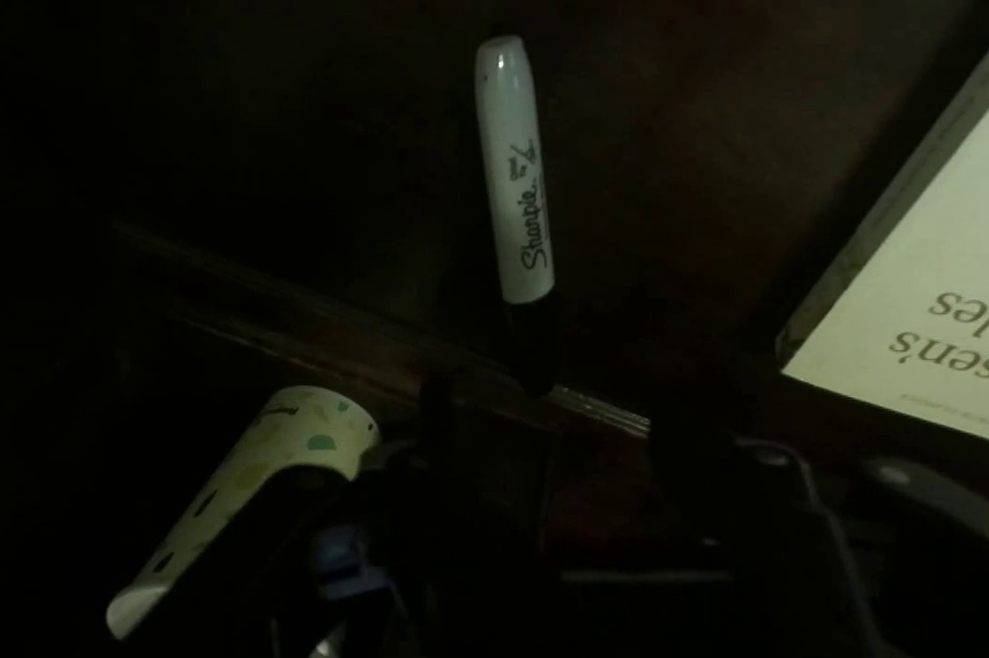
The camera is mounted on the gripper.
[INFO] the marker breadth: 2 cm
